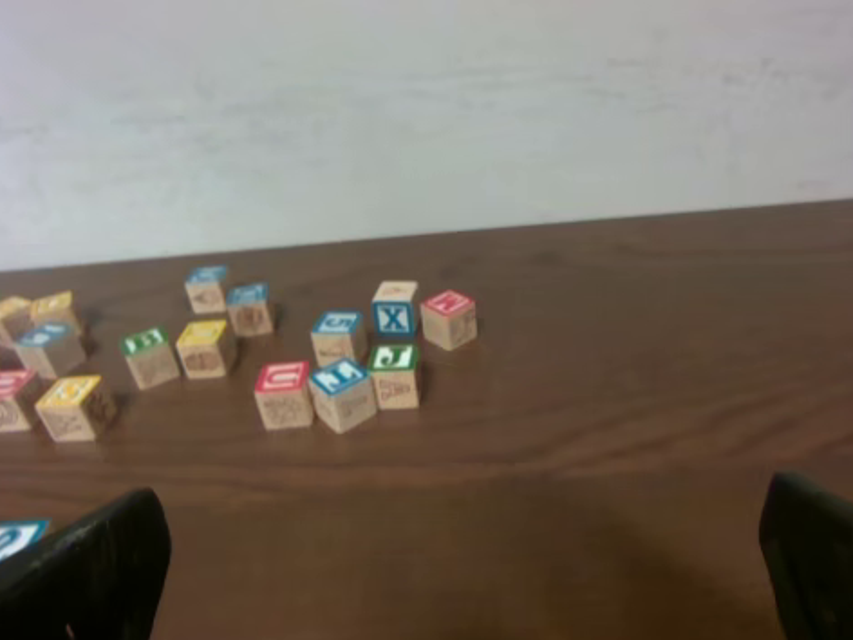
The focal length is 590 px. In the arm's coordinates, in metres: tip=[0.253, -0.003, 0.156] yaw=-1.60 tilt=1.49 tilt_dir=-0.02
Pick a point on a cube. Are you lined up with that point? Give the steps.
Cube: pixel (338, 382)
Going straight down, the gripper lands: below the picture
Error right in the picture ≈ -0.082 m
Error up in the picture ≈ 0.229 m
Picture right, in the arm's axes = (cos(yaw), sin(yaw)) = (cos(-1.60), sin(-1.60)) = (-0.029, -1.000)
Picture up, in the arm's axes = (-sin(yaw), cos(yaw)) = (1.000, -0.029)
Move = error right × picture right + error up × picture up = -0.082 × (-0.029, -1.000) + 0.229 × (1.000, -0.029) = (0.231, 0.075) m
New position = tip + move = (0.253, -0.003) + (0.231, 0.075) = (0.484, 0.072) m
Distance to move = √(0.231² + 0.075²) = 0.243 m
Lined up (within 0.02 m)? 0.243 ≥ 0.02, so no
